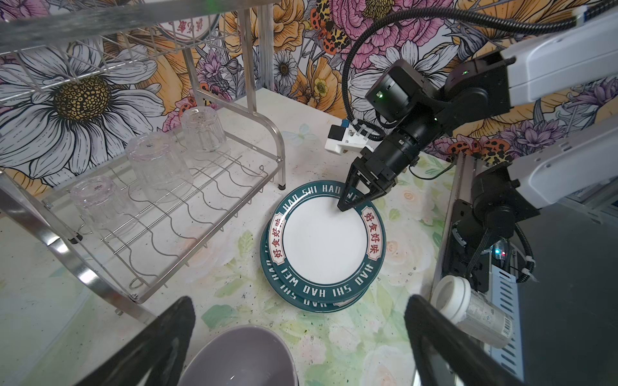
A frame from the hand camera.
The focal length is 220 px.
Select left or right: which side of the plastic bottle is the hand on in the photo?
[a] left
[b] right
[a] left
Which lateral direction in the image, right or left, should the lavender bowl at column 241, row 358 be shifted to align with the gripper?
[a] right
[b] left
[a] right
